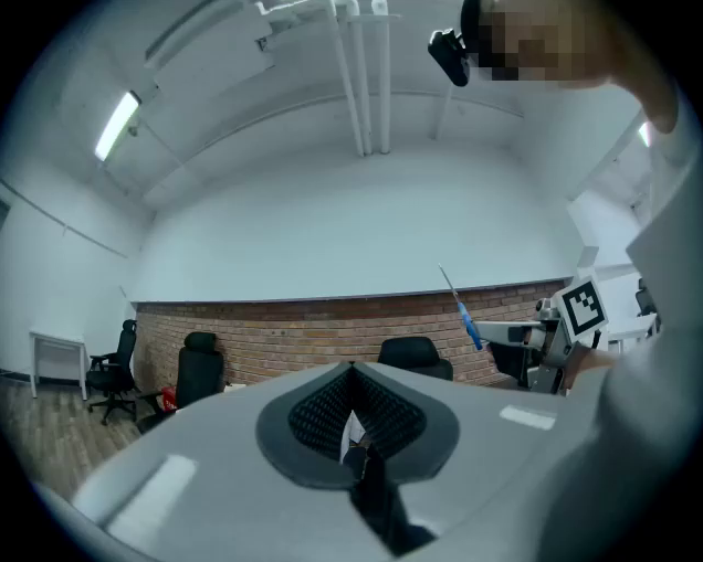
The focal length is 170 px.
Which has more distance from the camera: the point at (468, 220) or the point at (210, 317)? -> the point at (210, 317)
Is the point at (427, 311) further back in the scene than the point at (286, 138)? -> no
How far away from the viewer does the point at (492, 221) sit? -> 1.019 m
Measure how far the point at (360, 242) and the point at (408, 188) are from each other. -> 0.630 m
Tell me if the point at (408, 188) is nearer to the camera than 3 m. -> yes
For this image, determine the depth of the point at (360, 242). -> 1.098 m
